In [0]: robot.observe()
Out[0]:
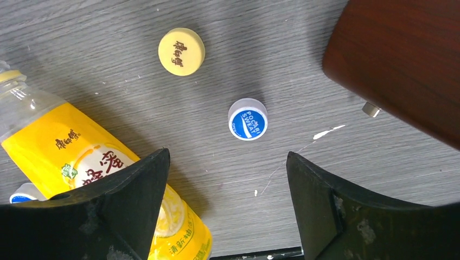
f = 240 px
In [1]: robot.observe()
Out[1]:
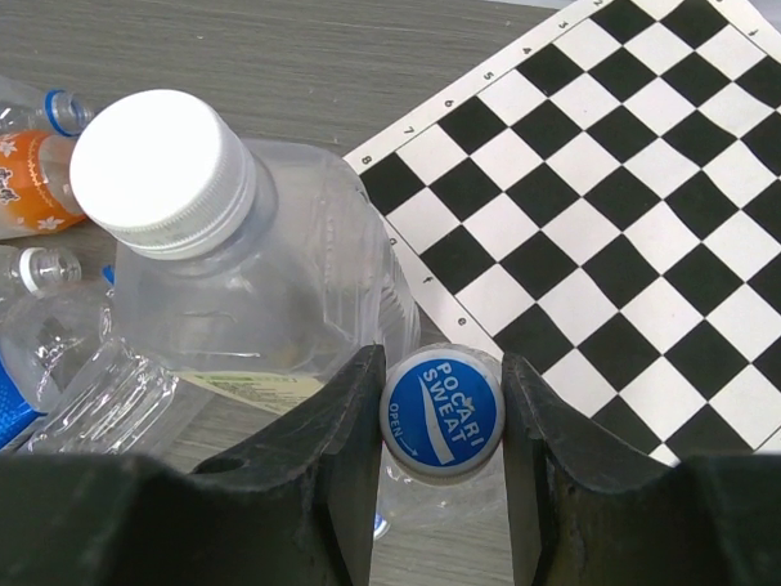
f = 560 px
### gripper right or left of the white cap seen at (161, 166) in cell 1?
right

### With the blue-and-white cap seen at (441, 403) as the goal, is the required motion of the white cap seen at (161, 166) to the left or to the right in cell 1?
right

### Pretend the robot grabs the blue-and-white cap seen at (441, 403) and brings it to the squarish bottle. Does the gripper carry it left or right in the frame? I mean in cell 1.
left

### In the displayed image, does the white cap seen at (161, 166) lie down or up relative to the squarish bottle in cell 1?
up

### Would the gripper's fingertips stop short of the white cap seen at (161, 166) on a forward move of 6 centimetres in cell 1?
no

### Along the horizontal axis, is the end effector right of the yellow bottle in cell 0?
yes

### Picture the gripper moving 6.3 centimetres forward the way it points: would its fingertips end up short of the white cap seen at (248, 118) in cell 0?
no

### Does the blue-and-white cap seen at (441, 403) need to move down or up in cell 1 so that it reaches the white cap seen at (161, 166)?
up

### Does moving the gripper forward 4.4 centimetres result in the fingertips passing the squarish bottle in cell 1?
yes

